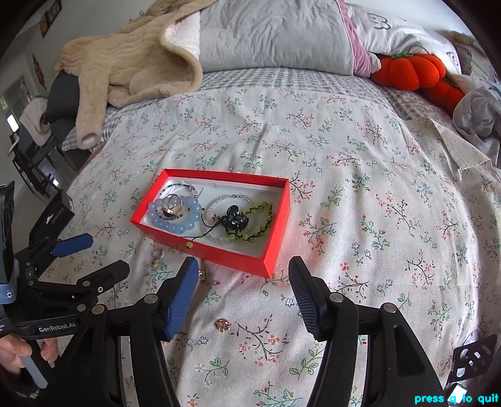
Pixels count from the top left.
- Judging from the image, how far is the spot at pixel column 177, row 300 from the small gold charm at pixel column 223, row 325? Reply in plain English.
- Around 124 millimetres.
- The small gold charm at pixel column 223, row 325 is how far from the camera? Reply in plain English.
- The camera is 173 millimetres from the small gold charm at pixel column 223, row 325.
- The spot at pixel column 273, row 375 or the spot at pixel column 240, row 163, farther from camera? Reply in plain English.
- The spot at pixel column 240, row 163, I'd say.
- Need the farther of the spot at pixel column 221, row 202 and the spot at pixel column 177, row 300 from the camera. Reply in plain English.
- The more distant is the spot at pixel column 221, row 202.
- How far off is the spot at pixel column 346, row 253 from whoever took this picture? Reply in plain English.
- 198 millimetres or so.
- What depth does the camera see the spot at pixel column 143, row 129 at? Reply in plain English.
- Its depth is about 505 millimetres.
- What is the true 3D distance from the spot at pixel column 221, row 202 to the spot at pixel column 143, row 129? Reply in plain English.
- That's roughly 472 millimetres.
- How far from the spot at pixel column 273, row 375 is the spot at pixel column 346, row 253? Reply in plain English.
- That's roughly 156 millimetres.
